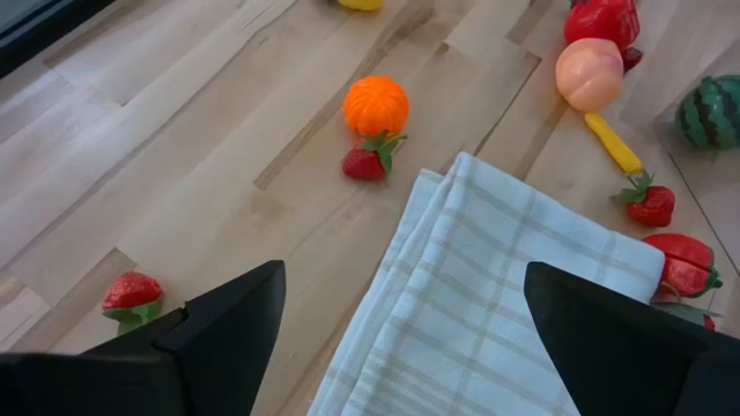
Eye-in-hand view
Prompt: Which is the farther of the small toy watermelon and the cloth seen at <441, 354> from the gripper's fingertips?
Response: small toy watermelon

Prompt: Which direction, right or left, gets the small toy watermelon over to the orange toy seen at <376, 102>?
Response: left

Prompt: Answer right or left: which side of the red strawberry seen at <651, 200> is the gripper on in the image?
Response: left

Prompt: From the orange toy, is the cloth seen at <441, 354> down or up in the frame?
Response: down

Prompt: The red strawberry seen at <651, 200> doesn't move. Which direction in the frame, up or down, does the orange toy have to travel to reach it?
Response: down

